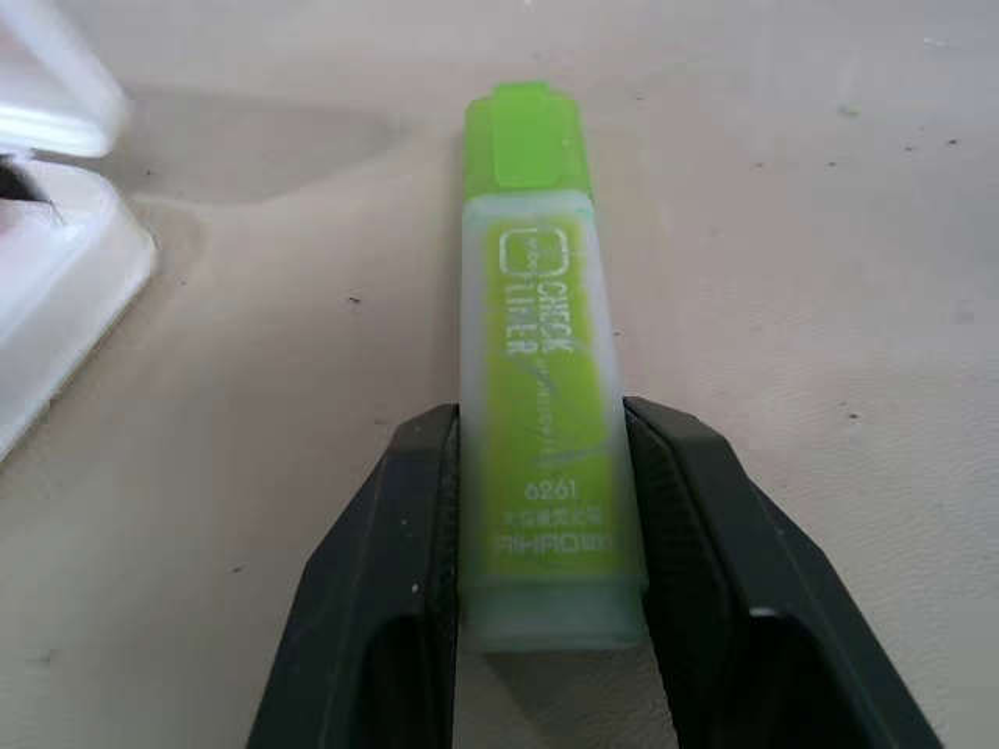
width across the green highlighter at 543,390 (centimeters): 2.3
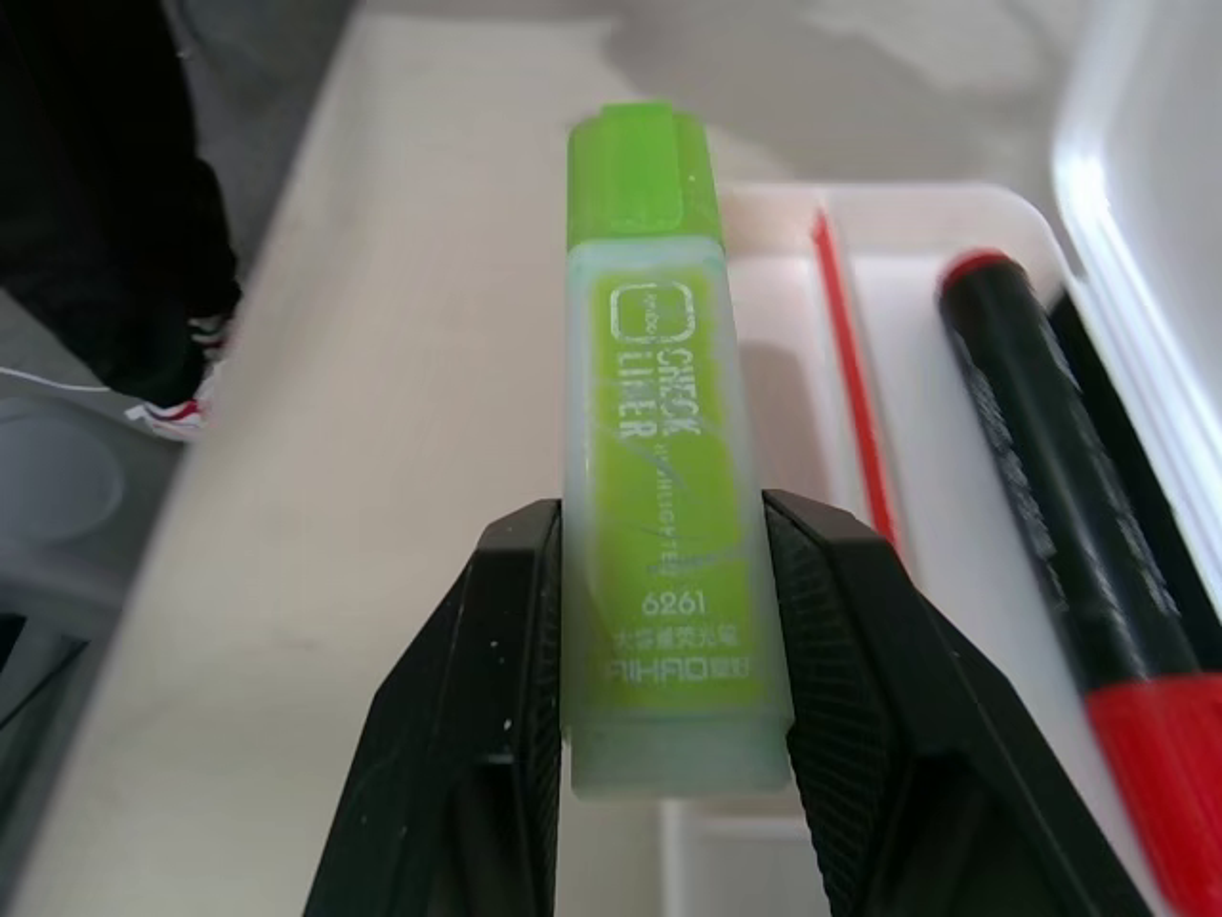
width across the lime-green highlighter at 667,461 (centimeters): 2.3
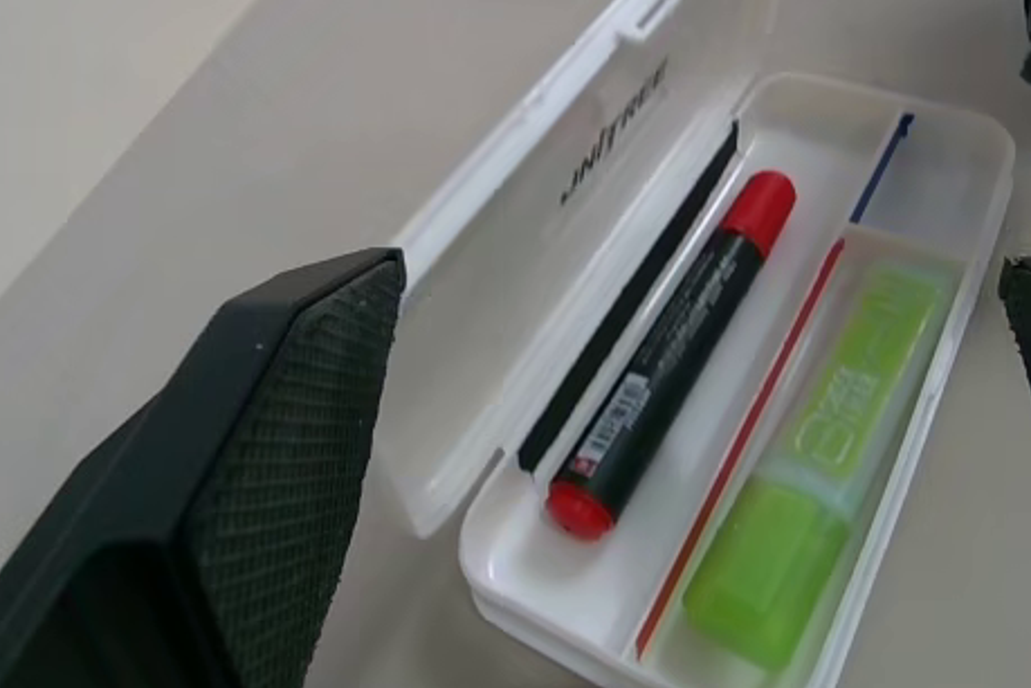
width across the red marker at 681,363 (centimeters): 1.6
